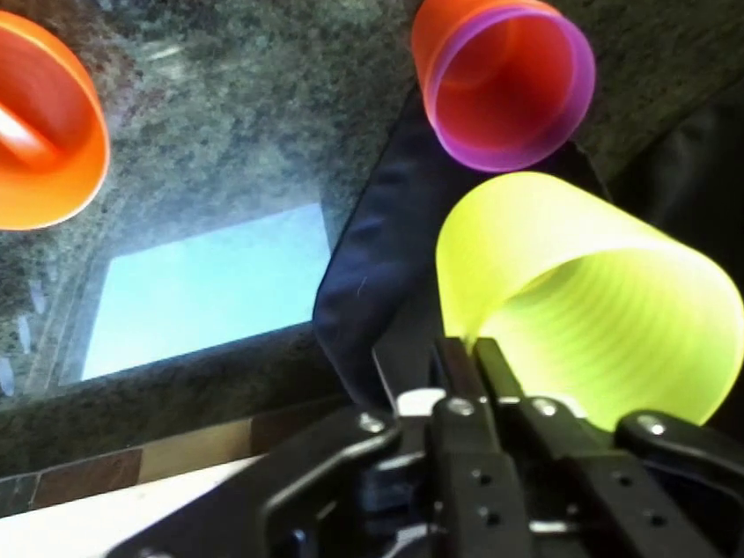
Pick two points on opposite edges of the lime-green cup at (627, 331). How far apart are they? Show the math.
True span ≈ 9.7 cm
Edges: (441, 231), (731, 387)
Span in the image = √((731 - 441)² + (387 - 231)²) = 329 px
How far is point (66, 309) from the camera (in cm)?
47.6
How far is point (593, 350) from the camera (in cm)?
22.0
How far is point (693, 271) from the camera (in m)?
0.167
